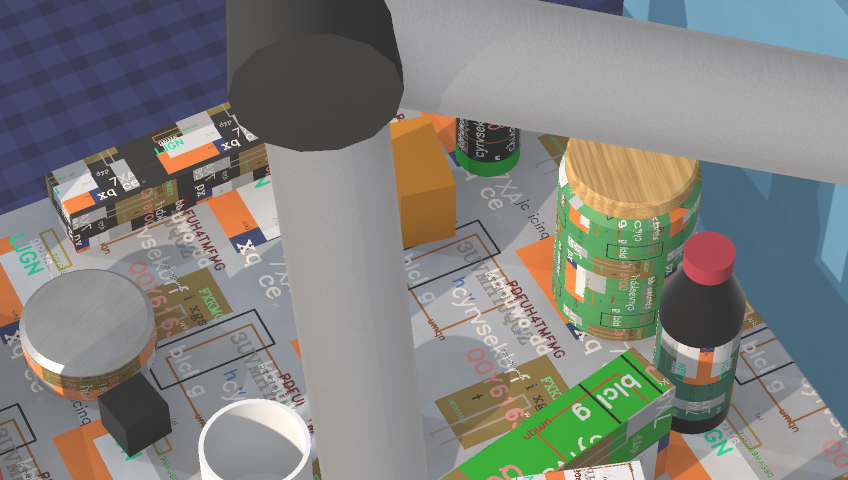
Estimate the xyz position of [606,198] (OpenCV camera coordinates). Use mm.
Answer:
(110, -25, 1527)

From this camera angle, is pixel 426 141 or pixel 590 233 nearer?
pixel 590 233

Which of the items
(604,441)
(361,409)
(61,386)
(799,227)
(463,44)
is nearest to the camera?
(463,44)

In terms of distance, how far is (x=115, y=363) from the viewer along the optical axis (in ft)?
5.179

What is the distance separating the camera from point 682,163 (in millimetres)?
1544

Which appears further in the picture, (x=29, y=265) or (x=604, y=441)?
(x=29, y=265)

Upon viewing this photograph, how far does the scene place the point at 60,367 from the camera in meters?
1.576

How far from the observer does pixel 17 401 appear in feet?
5.253

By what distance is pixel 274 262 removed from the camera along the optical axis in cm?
167.1

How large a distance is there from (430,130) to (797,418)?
30.5 cm

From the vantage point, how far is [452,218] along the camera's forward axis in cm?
166.9

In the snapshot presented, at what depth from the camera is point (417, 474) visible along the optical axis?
1060mm

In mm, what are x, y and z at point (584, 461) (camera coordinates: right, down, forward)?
(93, 129, 1475)

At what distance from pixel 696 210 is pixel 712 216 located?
1.005 feet

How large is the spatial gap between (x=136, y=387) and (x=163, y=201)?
6.37 inches

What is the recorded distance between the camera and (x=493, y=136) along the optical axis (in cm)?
168.5

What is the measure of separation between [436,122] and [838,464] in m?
0.376
